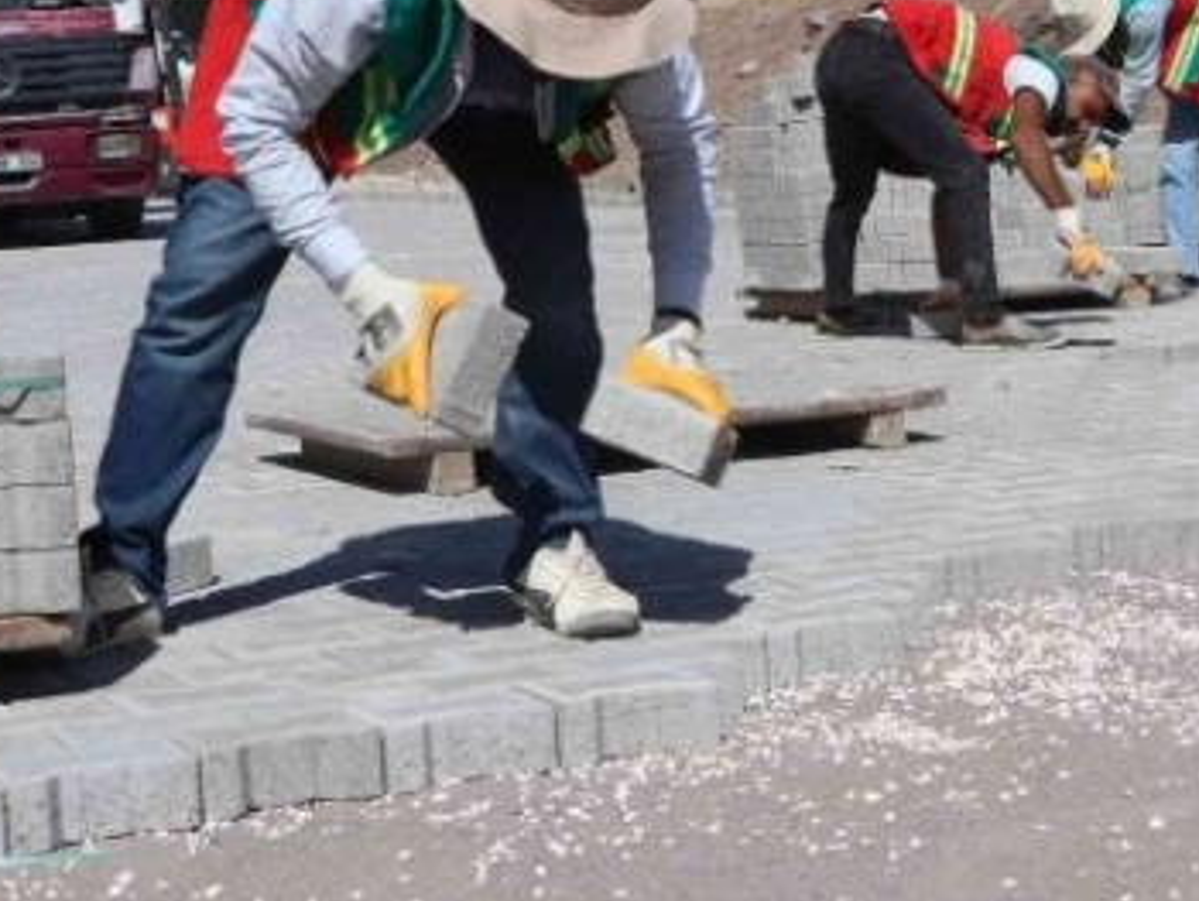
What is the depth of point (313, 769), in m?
4.305
